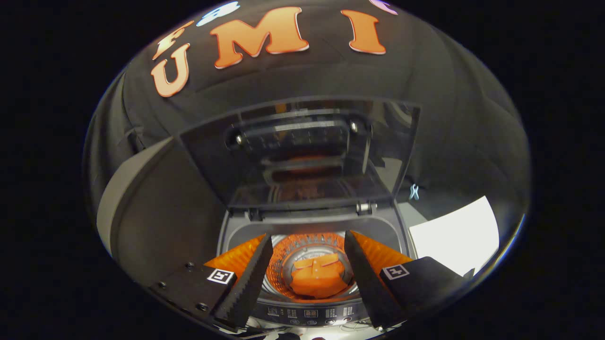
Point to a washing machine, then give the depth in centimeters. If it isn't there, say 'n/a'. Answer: <312, 221>, 31 centimeters
